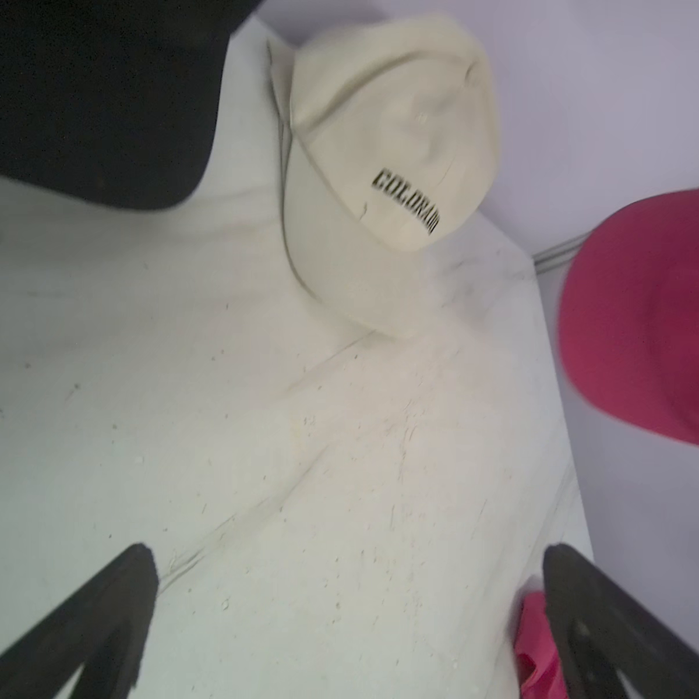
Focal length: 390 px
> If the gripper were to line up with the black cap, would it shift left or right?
Left.
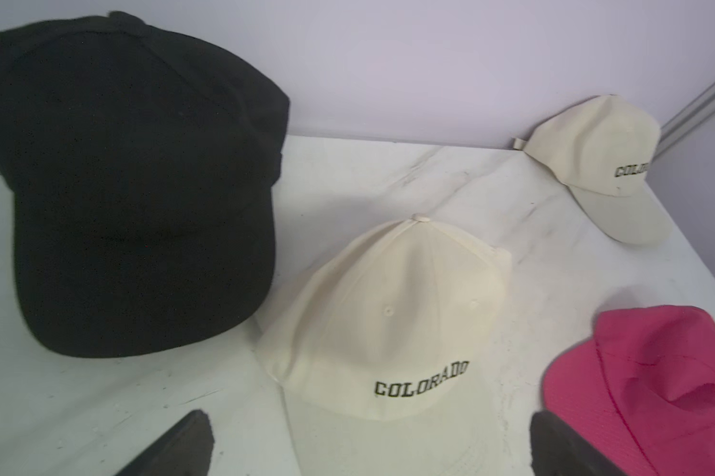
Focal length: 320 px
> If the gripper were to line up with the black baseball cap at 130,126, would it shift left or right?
Left.
